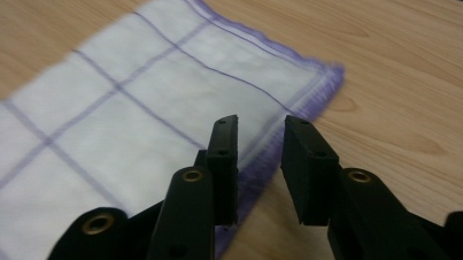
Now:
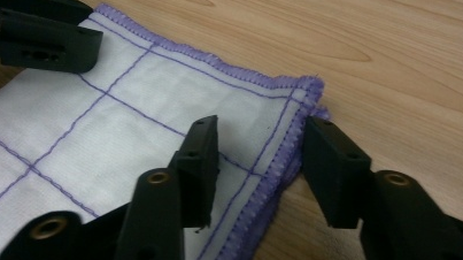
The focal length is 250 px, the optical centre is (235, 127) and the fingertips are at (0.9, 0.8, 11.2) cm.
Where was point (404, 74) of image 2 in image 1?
[391, 46]
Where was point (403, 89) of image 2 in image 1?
[390, 56]
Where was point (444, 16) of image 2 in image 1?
[423, 12]
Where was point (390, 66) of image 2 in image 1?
[381, 41]
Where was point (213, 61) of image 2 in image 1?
[259, 36]
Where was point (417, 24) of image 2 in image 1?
[403, 16]
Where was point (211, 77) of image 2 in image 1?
[257, 46]
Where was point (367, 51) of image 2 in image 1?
[365, 30]
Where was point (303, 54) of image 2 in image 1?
[319, 28]
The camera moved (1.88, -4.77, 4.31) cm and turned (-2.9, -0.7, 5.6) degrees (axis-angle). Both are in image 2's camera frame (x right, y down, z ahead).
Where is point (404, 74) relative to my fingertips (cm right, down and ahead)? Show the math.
Match in image 1: (391, 46)
Lens distortion: small
With the camera's turn undone = (391, 46) rotated by (2.9, 0.7, -5.6) degrees = (389, 16)
Parallax in y = 16 - 74 = -58 px
Pixels from centre = 16 - 127 = -111 px
Depth = (focal length × move down - pixels from centre × move ahead) / parallax = (250 × (-4.77) - (-111) × 4.31) / (-58) = (-1192.5 - (-478.41)) / (-58) = -714.09 / (-58) = 12.3 cm
Right of the camera = (x - centre x) × depth / focal length = (404 - 235) × 12.3 / 250 = 8.3 cm
Down from the camera = (y - centre y) × depth / focal length = (74 - 127) × 12.3 / 250 = -2.6 cm
Offset = (right, down, depth) - fingertips = (8.3, -2.6, 12.3) - (0.9, 0.8, 11.2) = (7.4, -3.4, 1.1) cm
Is that point where the fingertips would close? no
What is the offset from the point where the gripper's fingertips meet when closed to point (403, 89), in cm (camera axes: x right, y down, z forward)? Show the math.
Match in image 1: (390, 56)
Lens distortion: small
With the camera's turn undone = (390, 56) rotated by (2.9, 0.7, -5.6) degrees = (389, 26)
Parallax in y = 26 - 89 = -63 px
Pixels from centre = 26 - 127 = -101 px
Depth = (focal length × move down - pixels from centre × move ahead) / parallax = (250 × (-4.77) - (-101) × 4.31) / (-63) = (-1192.5 - (-435.31)) / (-63) = -757.19 / (-63) = 12.0 cm
Right of the camera = (x - centre x) × depth / focal length = (403 - 235) × 12.0 / 250 = 8.1 cm
Down from the camera = (y - centre y) × depth / focal length = (89 - 127) × 12.0 / 250 = -1.8 cm
Offset = (right, down, depth) - fingertips = (8.1, -1.8, 12.0) - (0.9, 0.8, 11.2) = (7.2, -2.6, 0.8) cm
Is that point where the fingertips would close? no
